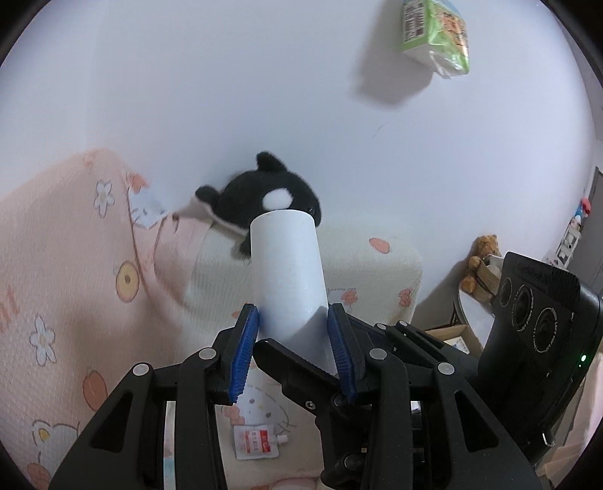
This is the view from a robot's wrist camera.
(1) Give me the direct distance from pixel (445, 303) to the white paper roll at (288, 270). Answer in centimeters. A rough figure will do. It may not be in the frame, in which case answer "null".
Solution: 106
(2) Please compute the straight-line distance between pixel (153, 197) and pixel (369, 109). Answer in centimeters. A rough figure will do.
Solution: 48
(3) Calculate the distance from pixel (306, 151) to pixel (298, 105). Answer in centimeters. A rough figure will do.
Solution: 10
